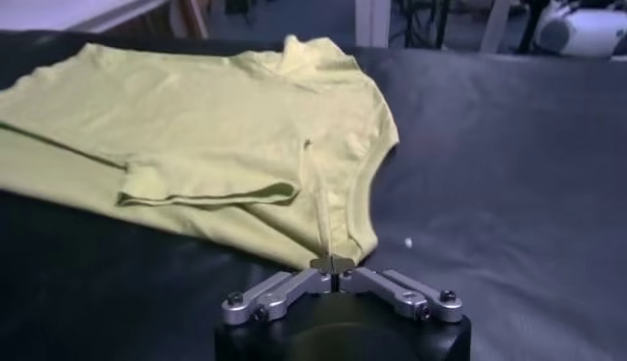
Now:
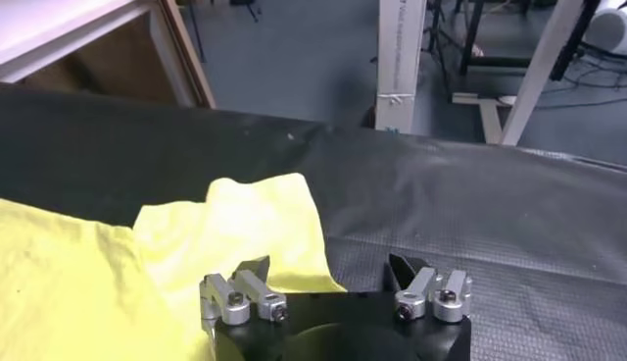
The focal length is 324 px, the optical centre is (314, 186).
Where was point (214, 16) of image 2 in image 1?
[211, 23]
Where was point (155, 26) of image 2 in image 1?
[174, 14]
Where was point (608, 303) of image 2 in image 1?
[455, 95]
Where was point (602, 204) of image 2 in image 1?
[466, 66]
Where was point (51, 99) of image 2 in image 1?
[125, 38]
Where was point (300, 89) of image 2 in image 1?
hidden
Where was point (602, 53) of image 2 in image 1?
[553, 54]
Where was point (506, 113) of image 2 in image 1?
hidden
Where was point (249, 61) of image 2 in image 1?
hidden
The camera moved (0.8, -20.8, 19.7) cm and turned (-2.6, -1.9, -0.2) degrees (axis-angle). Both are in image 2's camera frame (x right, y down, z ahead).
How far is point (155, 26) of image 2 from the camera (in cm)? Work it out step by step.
Same point in image 1: (174, 14)
Lens distortion: small
With the camera's turn undone = (174, 14) rotated by (2.6, 1.9, 0.2) degrees = (184, -3)
Shift in x = 184 - 155 = 29 px
Pixels from centre = 184 - 314 = -130 px
Depth = (focal length · move right - pixels from centre · move ahead) / shift = (324 · 0.8 - (-130) · 19.7) / 29 = (259.2 - (-2561)) / 29 = 2820.2 / 29 = 97.2 cm
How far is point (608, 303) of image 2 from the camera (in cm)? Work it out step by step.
Same point in image 1: (455, 95)
Lens distortion: small
With the camera's turn undone = (455, 95) rotated by (2.6, 1.9, 0.2) degrees = (470, 78)
Shift in y = 78 - 303 = -225 px
Pixels from centre = 78 - 186 = -108 px
Depth = (focal length · move down - pixels from centre · move ahead) / shift = (324 · (-20.8) - (-108) · 19.7) / (-225) = (-6739.2 - (-2127.6)) / (-225) = -4611.6 / (-225) = 20.5 cm
